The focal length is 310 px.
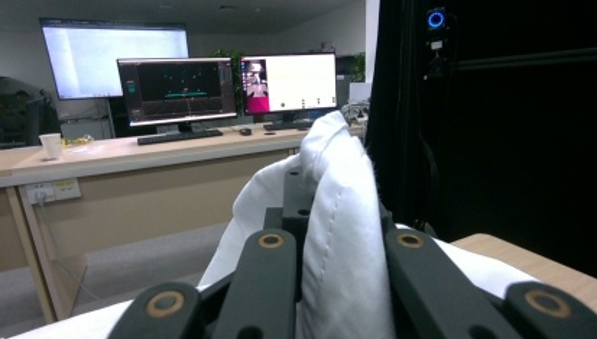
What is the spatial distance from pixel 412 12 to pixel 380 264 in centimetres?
150.8

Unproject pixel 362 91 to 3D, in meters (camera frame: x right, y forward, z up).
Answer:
(0.564, 2.787, 0.687)

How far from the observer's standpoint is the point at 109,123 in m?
4.697

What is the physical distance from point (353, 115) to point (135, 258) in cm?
168.9

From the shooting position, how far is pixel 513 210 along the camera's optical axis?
1.207 metres

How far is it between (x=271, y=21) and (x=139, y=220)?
18.475 ft

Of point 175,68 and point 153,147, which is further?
point 175,68

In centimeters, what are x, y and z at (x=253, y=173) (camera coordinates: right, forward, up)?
(-23.5, 164.1, -1.9)

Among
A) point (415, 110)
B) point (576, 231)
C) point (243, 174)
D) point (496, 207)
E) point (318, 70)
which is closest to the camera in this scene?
point (576, 231)

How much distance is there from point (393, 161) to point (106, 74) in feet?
13.066

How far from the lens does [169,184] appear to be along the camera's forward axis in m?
1.465

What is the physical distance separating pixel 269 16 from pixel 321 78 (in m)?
4.617

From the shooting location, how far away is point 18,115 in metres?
4.812

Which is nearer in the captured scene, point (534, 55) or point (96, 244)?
point (534, 55)

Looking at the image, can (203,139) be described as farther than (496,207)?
Yes

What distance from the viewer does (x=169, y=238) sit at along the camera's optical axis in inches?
87.70

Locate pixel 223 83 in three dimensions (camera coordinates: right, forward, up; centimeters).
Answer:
(-45.6, 189.5, 52.1)

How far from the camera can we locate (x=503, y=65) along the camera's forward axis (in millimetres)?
1143

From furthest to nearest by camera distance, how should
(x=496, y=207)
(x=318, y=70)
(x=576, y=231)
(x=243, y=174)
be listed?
1. (x=318, y=70)
2. (x=243, y=174)
3. (x=496, y=207)
4. (x=576, y=231)

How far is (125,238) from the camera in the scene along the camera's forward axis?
1.434 metres

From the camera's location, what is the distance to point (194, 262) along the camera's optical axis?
1.909 meters

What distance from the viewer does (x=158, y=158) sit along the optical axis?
1403 mm

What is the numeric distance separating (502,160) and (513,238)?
1.018ft
